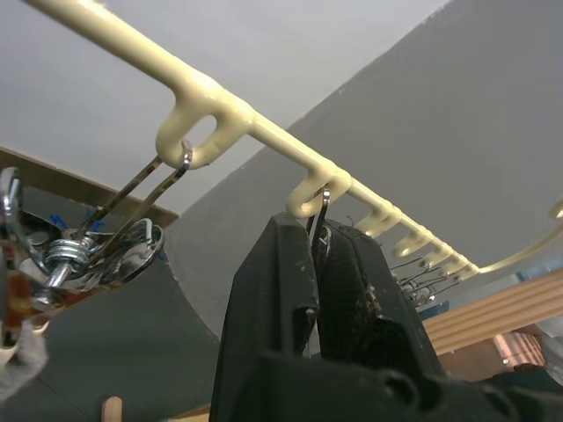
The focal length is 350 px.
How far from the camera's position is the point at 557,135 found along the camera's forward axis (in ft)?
1.74

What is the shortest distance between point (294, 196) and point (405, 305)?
52 mm

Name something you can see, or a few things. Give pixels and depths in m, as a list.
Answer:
- metal clip (320,221): 0.100 m

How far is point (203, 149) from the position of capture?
0.09 metres

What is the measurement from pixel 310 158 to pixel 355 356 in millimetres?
55

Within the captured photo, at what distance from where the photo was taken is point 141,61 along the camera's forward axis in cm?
7.0

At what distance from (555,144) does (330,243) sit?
0.62 meters

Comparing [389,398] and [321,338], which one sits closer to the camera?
[389,398]

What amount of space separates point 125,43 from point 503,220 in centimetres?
64.7

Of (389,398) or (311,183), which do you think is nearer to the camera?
(389,398)

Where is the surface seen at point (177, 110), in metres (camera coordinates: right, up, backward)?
(-0.024, 0.024, -0.082)

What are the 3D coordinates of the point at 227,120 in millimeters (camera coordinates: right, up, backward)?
(-13, 23, -86)

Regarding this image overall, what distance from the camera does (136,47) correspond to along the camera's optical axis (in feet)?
0.22

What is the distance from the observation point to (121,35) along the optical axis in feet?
0.22

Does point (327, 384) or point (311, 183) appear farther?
point (311, 183)

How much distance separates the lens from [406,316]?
0.07m

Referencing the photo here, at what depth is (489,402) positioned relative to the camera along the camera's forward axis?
5.6 cm

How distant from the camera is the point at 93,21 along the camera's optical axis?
62mm
